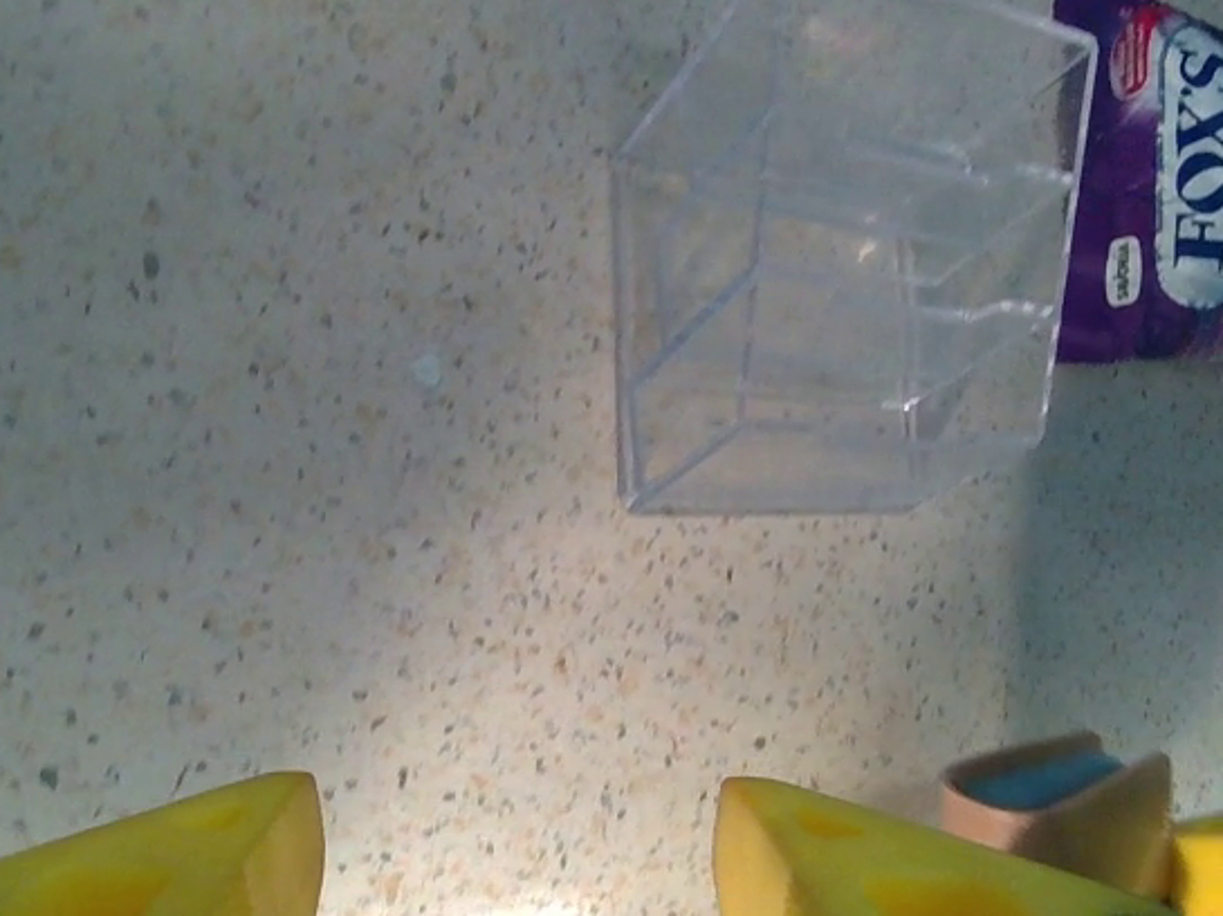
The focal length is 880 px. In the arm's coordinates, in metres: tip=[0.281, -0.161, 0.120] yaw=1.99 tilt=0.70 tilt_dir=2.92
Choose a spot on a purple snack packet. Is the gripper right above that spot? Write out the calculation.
Purple snack packet: at (1145, 261)
Going straight down, the gripper lands at: (293, 689)
Gap right in the image ≈ 0.279 m
Gap up in the image ≈ 0.132 m
Image right, in the arm's axes = (cos(yaw), sin(yaw)) = (cos(1.99), sin(1.99)) = (-0.407, 0.913)
Image up, in the arm's axes = (-sin(yaw), cos(yaw)) = (-0.913, -0.407)
Move = gap right × image right + gap up × image up = 0.279 × (-0.407, 0.913) + 0.132 × (-0.913, -0.407) = (-0.234, 0.201) m
Goal = tip + move = (0.281, -0.161) + (-0.234, 0.201) = (0.047, 0.040) m
Distance to move = √((-0.234)² + 0.201²) = 0.308 m
Lined up (within 0.02 m)? 0.308 ≥ 0.02, so no
